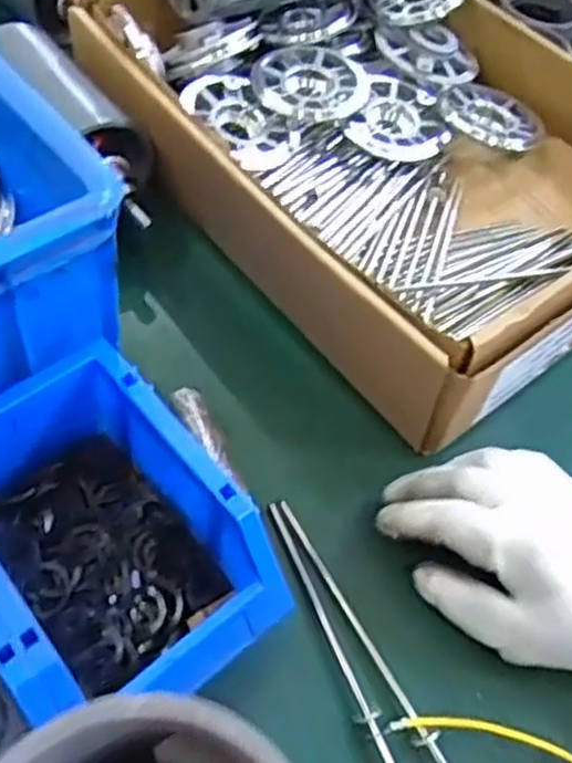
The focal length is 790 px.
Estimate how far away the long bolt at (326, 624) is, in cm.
36.8
